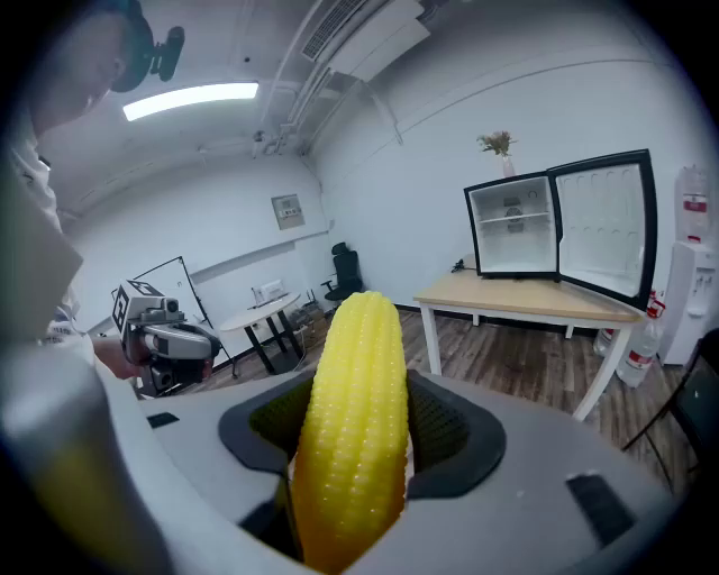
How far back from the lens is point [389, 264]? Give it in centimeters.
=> 224.2 cm
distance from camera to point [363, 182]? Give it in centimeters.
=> 202.4 cm
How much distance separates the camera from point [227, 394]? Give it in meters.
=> 0.056 m
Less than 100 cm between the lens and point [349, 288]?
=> nope
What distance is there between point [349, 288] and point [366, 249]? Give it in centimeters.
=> 65.6 cm
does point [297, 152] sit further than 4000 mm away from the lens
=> nope
